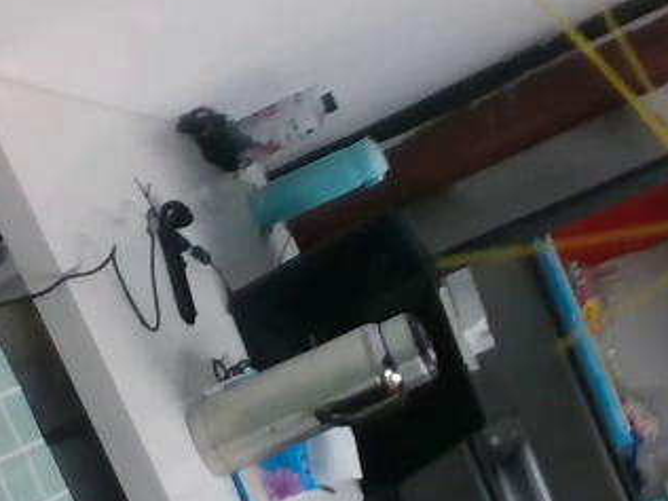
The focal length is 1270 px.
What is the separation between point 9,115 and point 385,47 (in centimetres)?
89.6

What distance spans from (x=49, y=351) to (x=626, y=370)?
2020 mm

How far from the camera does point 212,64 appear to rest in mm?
1541

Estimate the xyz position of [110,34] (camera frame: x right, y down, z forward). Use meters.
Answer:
(-0.208, -0.200, 1.222)

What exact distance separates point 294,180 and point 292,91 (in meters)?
0.236

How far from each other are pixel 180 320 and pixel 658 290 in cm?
177.1

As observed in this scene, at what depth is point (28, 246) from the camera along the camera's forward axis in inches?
43.53

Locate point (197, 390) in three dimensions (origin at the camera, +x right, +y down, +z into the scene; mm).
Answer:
(-142, 145, 1320)

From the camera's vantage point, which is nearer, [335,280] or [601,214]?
[335,280]

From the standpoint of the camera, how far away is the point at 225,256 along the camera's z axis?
5.708 feet

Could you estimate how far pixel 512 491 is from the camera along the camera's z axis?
111.62 inches

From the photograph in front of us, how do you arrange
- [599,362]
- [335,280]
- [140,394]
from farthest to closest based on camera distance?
[599,362] → [335,280] → [140,394]

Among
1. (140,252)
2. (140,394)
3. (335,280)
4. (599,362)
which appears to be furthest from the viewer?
(599,362)

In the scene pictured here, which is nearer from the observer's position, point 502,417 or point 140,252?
point 140,252

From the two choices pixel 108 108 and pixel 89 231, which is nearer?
pixel 89 231

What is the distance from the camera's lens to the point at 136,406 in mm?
1122

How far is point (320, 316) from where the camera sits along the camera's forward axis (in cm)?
183.5

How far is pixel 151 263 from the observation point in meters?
1.375

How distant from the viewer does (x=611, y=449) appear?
2807 millimetres

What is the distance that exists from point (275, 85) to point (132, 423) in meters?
0.866

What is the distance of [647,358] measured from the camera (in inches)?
113.80

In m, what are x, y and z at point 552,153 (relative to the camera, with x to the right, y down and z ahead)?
(0.512, -0.227, 3.006)

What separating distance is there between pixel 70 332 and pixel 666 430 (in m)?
2.039
